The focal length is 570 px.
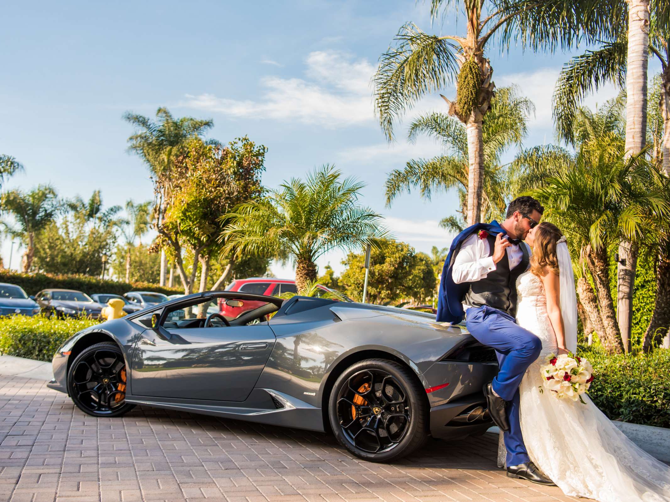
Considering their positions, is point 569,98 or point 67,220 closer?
point 569,98

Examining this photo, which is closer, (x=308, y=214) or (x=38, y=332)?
(x=38, y=332)

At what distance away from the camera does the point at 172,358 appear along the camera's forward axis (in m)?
4.95

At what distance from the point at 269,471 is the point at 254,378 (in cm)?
85

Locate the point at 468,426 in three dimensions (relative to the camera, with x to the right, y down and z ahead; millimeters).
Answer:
(934, 1224, 3983)

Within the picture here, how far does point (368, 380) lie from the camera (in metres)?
4.21

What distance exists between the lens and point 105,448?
4263mm

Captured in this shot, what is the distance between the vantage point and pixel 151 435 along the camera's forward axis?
476 cm

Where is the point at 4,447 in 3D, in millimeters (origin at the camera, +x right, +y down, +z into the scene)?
(-2462, 1464, 4194)

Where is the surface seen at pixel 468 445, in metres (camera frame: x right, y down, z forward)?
(1.16, 1.70, 4.96)

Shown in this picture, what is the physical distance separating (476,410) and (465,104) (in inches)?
343

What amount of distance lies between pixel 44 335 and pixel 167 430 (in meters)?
5.17

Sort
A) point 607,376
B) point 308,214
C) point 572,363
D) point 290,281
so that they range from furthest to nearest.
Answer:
point 290,281
point 308,214
point 607,376
point 572,363

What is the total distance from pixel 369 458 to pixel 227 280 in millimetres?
45106

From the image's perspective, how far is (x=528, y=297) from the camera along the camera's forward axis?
410 centimetres

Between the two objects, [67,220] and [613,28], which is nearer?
[613,28]

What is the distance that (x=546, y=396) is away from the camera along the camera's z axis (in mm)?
3952

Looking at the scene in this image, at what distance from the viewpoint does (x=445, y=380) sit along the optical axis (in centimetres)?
388

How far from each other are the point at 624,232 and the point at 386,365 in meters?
4.99

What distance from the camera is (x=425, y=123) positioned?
68.8ft

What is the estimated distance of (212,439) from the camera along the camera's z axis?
15.4 feet

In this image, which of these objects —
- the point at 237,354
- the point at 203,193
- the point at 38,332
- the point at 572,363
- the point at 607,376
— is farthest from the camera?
the point at 203,193

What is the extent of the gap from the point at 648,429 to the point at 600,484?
1558 millimetres
